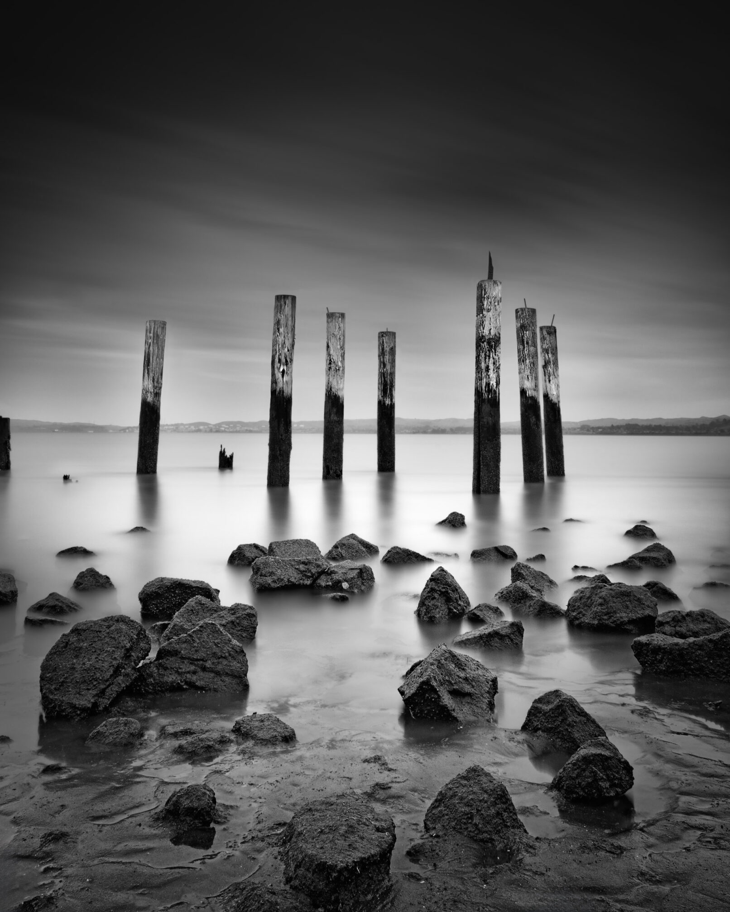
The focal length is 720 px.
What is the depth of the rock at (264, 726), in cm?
284.8
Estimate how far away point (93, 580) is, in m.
5.730
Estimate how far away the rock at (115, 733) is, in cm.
281.6
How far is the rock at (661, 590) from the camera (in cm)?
529.7
